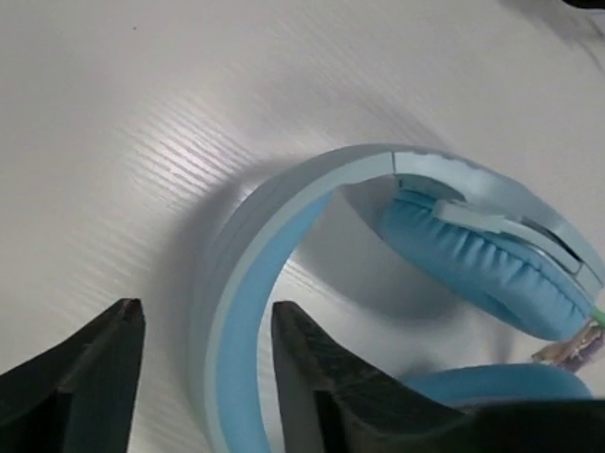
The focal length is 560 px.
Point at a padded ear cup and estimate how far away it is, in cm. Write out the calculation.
Pixel: (497, 273)
Edges: (383, 211), (584, 321)
Span in pixels = sqrt((584 - 383)**2 + (321 - 211)**2) = 229 px
Physical span ~ 10.5 cm
Depth = focal length * physical span / span in pixels = 560 * 10.5 / 229 = 25.7 cm
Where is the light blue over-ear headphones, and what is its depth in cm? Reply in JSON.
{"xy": [463, 220], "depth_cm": 22.5}
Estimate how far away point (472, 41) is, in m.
0.34
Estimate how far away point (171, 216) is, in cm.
26.1
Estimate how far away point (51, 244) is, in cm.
24.0
